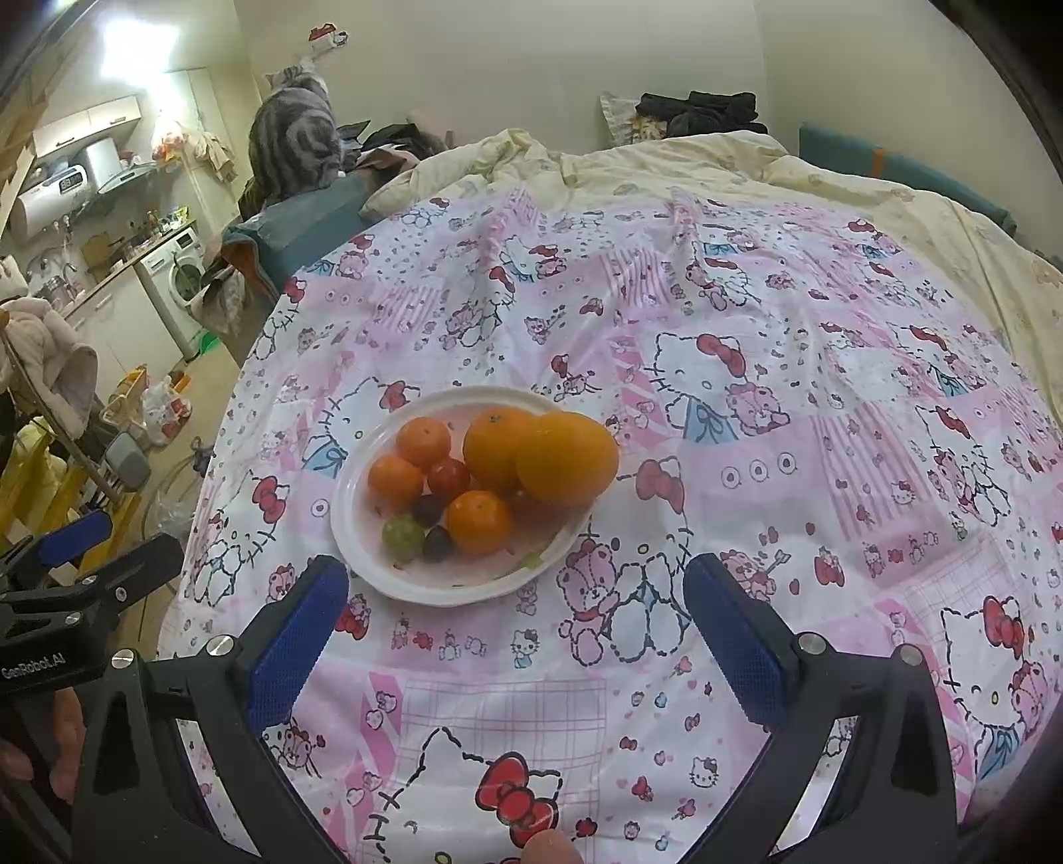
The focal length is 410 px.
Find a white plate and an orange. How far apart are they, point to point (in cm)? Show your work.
White plate: at (459, 580), depth ≈ 25.1 cm
Orange: at (570, 457), depth ≈ 23.0 cm
Difference across the image ≈ 10.4 cm
Depth difference = 25.1 - 23.0 = 2.1 cm
Distance = √(difference across the image² + depth difference²) = √(10.4² + 2.1²) = 10.6 cm
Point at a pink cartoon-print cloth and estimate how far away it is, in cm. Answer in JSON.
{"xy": [814, 418], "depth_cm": 25.7}
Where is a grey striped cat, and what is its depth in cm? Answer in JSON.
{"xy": [293, 142], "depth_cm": 47.9}
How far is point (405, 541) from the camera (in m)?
0.266
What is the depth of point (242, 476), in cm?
33.4
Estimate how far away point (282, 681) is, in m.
0.065
